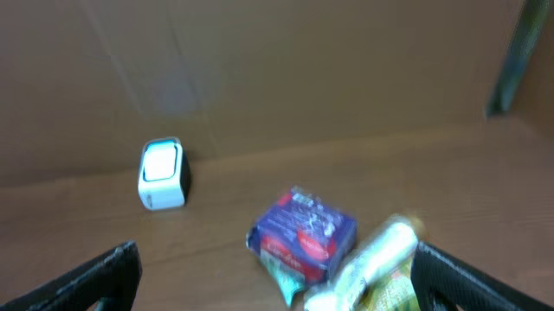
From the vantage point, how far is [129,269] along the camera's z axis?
0.290 ft

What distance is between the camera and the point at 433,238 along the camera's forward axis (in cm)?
44.5

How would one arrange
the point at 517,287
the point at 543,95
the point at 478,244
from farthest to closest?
the point at 543,95
the point at 478,244
the point at 517,287

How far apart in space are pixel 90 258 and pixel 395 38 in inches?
28.71

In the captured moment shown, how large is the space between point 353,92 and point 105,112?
576 millimetres

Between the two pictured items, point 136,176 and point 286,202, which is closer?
point 286,202

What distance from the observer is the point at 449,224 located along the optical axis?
460 mm

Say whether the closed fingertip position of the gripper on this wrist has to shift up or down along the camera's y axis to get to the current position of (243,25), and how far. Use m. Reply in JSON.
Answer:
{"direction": "up", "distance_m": 0.286}

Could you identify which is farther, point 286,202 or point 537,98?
point 537,98

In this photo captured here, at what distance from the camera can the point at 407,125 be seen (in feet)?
2.221

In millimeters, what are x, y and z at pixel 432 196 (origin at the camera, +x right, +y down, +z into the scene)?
(289, 78, 510)

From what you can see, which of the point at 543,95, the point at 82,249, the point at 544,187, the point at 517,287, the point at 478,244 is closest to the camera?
the point at 517,287

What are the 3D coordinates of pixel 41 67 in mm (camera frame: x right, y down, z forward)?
(-495, -184, 590)

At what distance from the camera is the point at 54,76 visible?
60.2cm

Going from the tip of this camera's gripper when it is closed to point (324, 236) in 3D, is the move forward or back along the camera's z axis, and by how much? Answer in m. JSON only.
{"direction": "forward", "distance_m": 0.300}

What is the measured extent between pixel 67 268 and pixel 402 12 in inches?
31.21

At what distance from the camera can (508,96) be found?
2.078 feet

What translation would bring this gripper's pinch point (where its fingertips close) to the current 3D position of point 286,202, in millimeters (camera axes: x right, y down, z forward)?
(19, 43, 357)

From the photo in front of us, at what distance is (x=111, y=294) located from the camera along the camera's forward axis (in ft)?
0.263

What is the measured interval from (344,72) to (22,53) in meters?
0.673

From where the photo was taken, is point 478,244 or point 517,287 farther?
point 478,244

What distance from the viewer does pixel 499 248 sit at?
0.415m

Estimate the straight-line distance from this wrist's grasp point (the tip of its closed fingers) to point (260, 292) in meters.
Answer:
0.370

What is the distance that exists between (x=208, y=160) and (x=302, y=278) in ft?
1.387

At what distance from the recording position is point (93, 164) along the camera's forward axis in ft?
2.433

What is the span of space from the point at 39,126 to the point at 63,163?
0.113m

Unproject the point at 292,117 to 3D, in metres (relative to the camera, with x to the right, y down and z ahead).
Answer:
(0.042, -0.086, 0.663)
